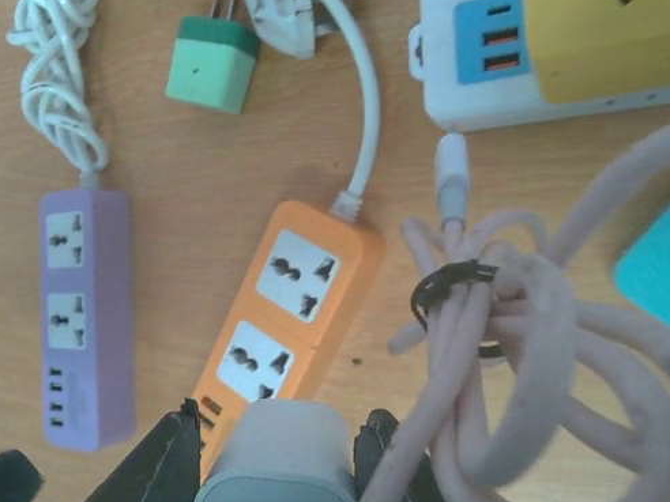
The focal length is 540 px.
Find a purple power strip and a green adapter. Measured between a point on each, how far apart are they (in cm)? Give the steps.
Purple power strip: pixel (85, 317), depth ≈ 31.8 cm
Green adapter: pixel (213, 65), depth ≈ 27.9 cm
Gap across the image ≈ 15.8 cm
Depth gap = 31.8 − 27.9 = 3.9 cm
Total distance = √(gap across the image² + depth gap²) = √(15.8² + 3.9²) = 16.3 cm
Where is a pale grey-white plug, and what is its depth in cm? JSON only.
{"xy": [454, 174], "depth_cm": 12.3}
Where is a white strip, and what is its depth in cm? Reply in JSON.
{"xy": [455, 79], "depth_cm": 21.4}
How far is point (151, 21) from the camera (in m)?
0.335
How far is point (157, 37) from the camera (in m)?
0.332
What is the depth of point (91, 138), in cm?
33.4
